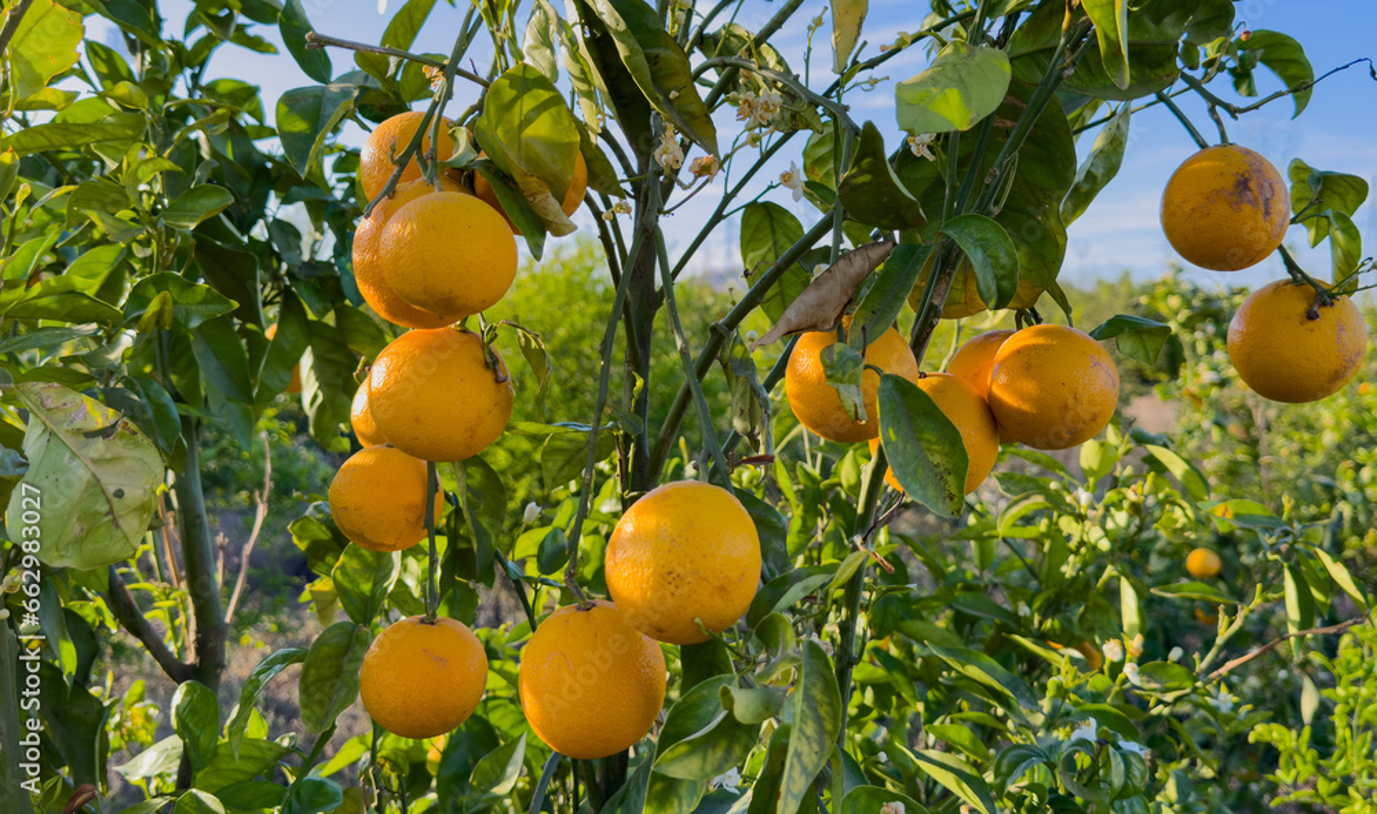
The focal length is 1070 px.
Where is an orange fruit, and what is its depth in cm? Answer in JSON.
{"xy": [683, 562], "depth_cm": 47.0}
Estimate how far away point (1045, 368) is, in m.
0.559
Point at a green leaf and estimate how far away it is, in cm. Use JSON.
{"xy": [923, 446], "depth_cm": 47.2}
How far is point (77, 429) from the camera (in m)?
0.527
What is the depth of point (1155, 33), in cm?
52.2
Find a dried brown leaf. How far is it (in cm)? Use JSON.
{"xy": [828, 294], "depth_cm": 49.7}
